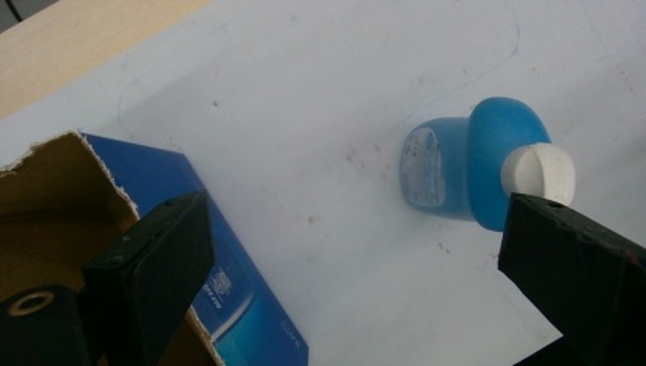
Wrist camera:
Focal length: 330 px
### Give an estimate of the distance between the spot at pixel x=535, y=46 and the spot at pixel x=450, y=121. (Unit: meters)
0.19

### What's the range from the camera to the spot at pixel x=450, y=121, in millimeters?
258

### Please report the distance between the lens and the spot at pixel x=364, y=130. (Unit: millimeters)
351

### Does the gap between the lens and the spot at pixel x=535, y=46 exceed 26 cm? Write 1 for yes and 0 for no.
1

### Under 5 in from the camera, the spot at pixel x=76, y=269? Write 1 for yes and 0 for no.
0

